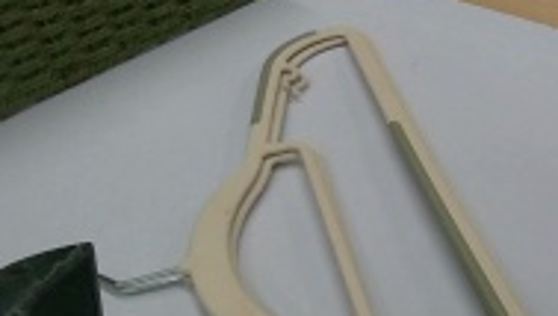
Q1. How much distance separates the camera from the surface at (x=385, y=231), in millimetres?
A1. 301 mm

Q2. Tell me the distance from the viewpoint to the surface at (x=225, y=72). I need it in millimetres.
A2. 450 mm

Q3. I'm trying to tell which is farther from the camera, the surface at (x=279, y=158) or the surface at (x=497, y=66).
A3. the surface at (x=497, y=66)

Q4. Where along the depth axis is the surface at (x=125, y=10), counting from the camera, in millimetres?
A4. 469 mm

Q5. How far from the camera would you say the surface at (x=237, y=137) is, in millimetres?
A5. 384 mm

Q6. What's the depth of the surface at (x=169, y=128) in this frame, in millimetres?
A6. 402 mm

Q7. Distance between the surface at (x=279, y=158) and the surface at (x=385, y=231) please
I need it in millimetres.
A7. 81 mm

